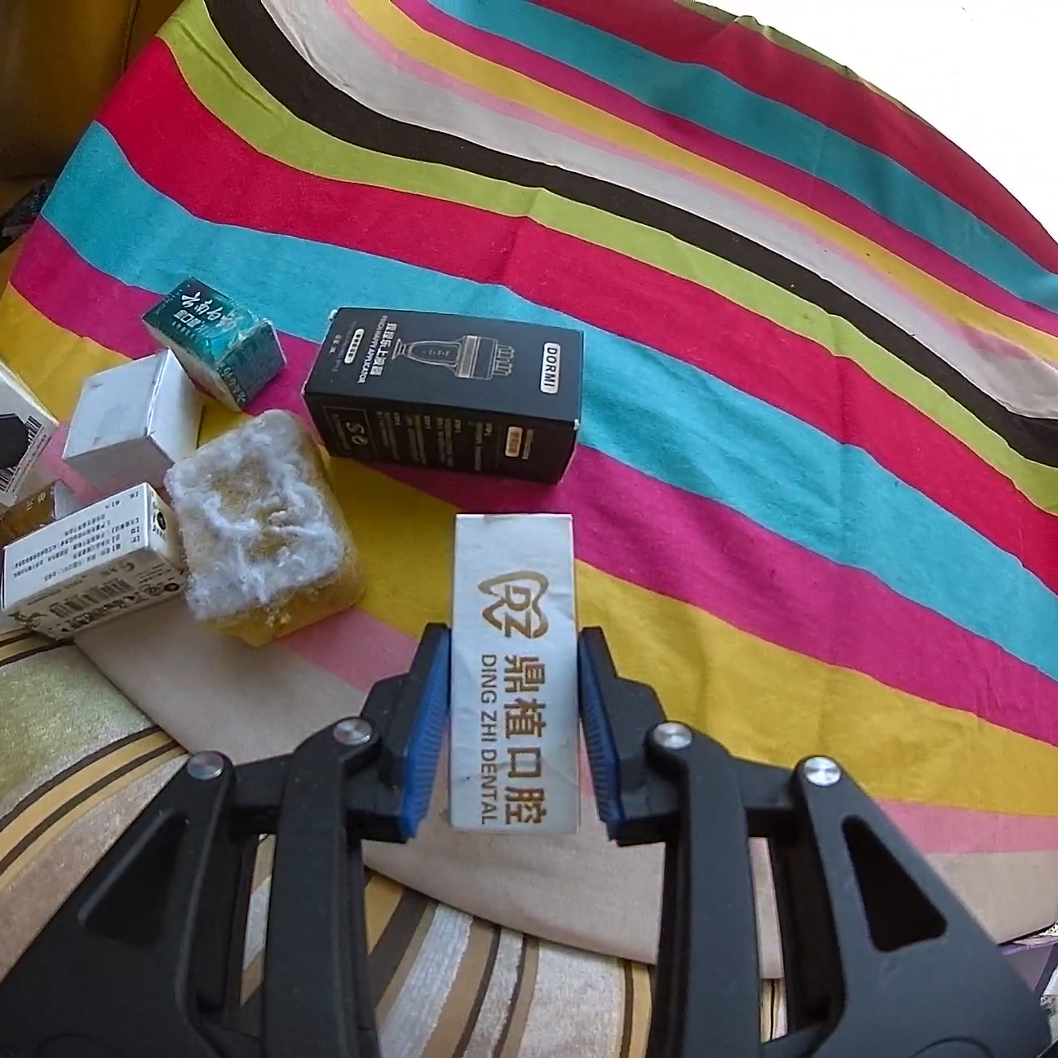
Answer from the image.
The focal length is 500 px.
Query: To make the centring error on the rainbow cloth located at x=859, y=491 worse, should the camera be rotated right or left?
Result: left
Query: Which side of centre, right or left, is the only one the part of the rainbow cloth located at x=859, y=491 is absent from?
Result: left
